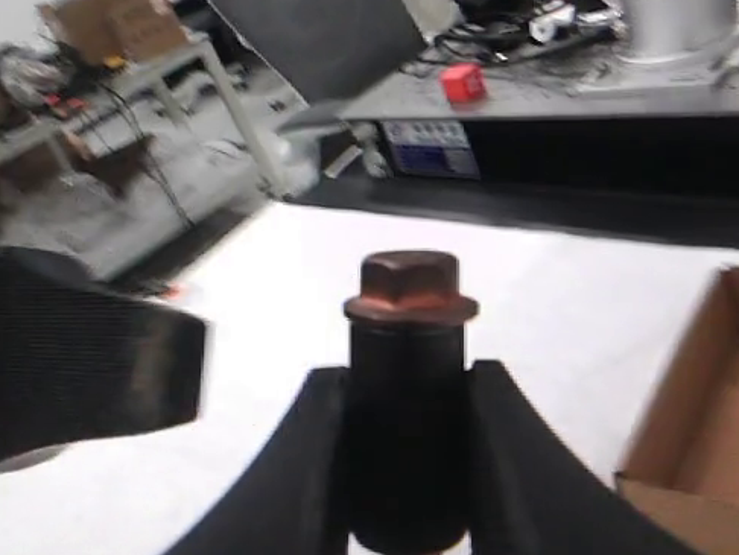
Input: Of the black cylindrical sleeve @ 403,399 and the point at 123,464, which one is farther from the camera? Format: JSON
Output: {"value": "point at 123,464"}
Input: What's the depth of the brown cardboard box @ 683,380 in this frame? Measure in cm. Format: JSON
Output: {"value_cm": 38}
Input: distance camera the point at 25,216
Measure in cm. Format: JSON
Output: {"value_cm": 248}
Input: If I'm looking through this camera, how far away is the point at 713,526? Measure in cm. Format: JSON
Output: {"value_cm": 29}
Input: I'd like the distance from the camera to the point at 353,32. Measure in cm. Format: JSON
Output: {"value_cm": 162}
